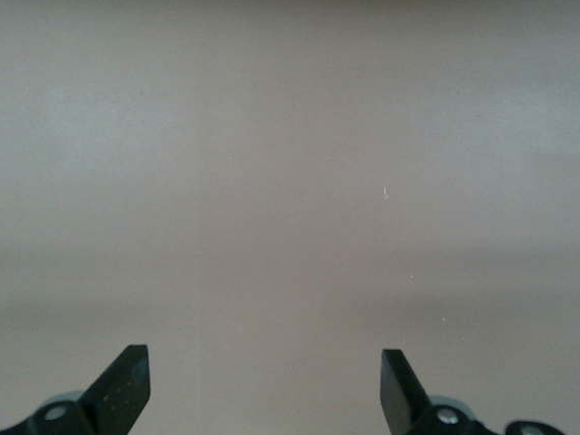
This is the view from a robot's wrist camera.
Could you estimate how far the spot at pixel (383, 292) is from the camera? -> 0.562 m
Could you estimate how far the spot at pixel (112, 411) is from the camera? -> 0.122 m
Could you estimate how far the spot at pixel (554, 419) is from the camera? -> 0.579 m
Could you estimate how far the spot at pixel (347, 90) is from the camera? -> 0.532 m
